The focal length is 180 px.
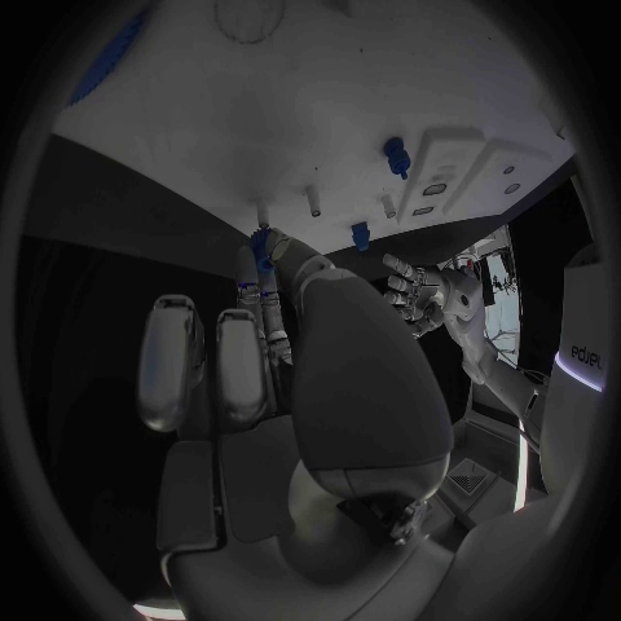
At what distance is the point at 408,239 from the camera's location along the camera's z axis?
0.901 feet

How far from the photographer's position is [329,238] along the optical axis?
22.5cm

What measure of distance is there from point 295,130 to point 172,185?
3.21 inches

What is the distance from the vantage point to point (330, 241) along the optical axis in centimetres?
23.4

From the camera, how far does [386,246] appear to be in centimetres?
29.5

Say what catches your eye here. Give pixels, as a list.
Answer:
- white robot body panel (584, 357)

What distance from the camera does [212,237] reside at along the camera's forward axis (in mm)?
158

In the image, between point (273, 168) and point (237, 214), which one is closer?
point (273, 168)

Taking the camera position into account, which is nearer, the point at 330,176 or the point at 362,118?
the point at 362,118

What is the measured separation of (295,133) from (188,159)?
62mm

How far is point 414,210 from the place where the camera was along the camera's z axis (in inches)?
6.28

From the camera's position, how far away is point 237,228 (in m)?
0.151

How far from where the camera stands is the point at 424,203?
0.481 feet

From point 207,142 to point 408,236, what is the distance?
0.295 meters

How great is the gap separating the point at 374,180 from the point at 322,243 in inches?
4.60

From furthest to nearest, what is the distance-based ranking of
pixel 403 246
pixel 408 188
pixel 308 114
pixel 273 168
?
1. pixel 403 246
2. pixel 408 188
3. pixel 273 168
4. pixel 308 114

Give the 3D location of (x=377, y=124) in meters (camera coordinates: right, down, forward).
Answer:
(0.042, -0.088, 0.076)

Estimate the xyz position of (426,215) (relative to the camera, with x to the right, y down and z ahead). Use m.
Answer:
(0.150, -0.095, 0.177)
